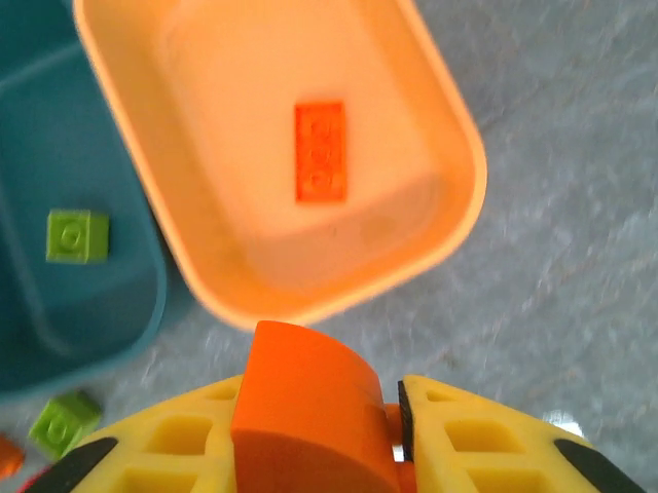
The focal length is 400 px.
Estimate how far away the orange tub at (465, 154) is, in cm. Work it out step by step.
Physical span ~ 16.6 cm
Opposite edges: (143, 183), (440, 57)
Apparent span = sqrt((440 - 143)**2 + (183 - 57)**2) = 323 px
Depth = focal length * physical span / apparent span = 400 * 16.6 / 323 = 20.6 cm
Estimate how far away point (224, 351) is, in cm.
28.0
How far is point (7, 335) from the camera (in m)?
0.272
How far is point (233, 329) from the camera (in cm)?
27.9
